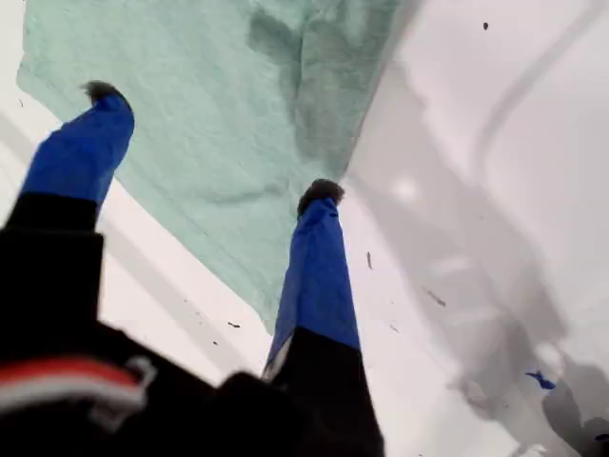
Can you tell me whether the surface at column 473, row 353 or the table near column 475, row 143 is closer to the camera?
The table near column 475, row 143.
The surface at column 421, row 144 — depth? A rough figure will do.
Roughly 22cm.
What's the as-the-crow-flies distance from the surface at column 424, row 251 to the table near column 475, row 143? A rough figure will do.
Roughly 6cm.
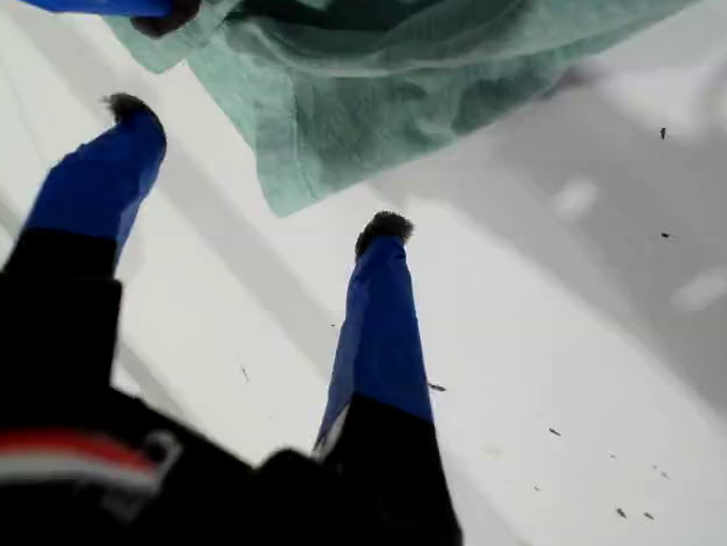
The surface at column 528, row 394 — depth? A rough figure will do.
Roughly 19cm.
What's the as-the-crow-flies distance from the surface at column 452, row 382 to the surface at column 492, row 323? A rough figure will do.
Roughly 3cm.
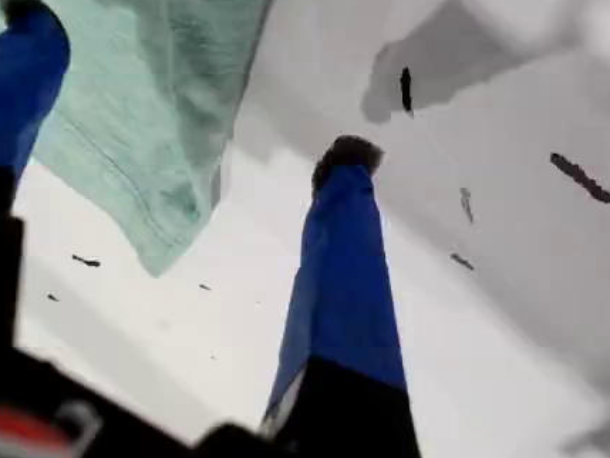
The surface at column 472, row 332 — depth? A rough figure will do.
Roughly 17cm.
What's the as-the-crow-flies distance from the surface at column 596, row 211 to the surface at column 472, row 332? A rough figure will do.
Roughly 5cm.
